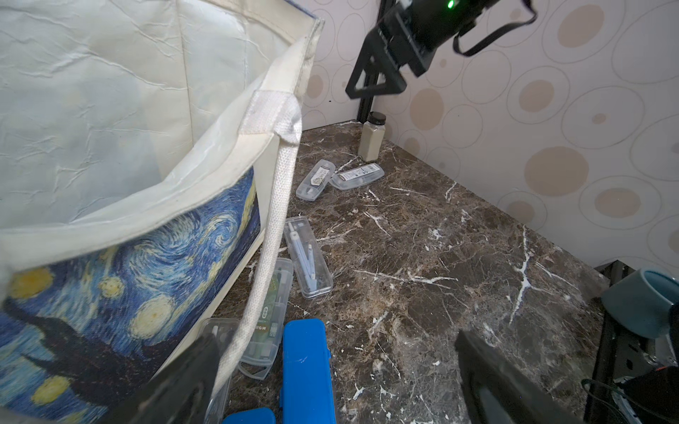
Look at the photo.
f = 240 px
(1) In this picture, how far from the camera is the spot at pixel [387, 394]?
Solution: 262 mm
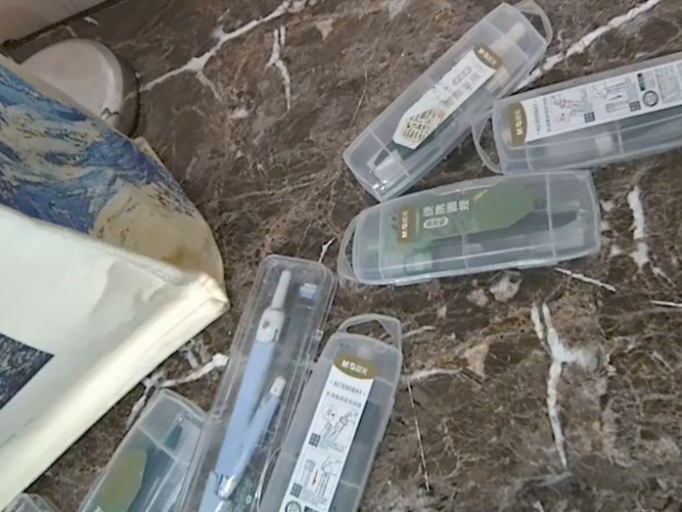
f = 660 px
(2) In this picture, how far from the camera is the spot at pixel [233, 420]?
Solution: 357 mm
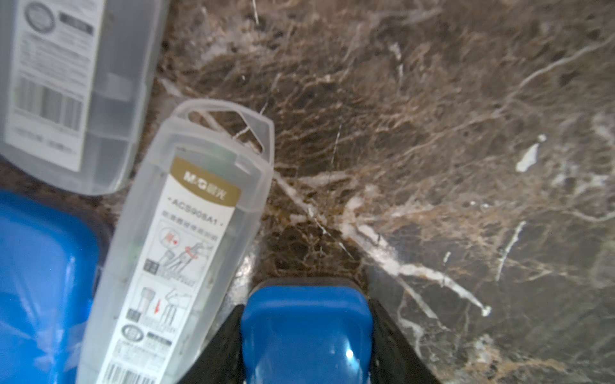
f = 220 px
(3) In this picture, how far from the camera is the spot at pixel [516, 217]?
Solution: 91 mm
